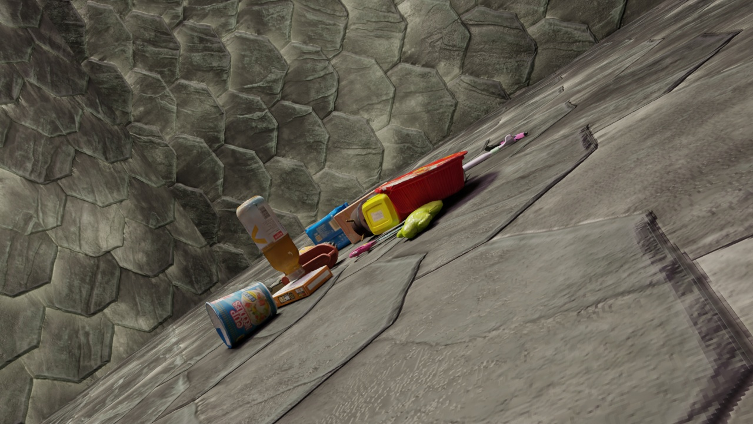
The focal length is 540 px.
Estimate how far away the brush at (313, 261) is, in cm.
118.5
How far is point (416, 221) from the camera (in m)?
0.92
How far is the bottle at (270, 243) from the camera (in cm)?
111.9
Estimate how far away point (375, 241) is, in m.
1.07
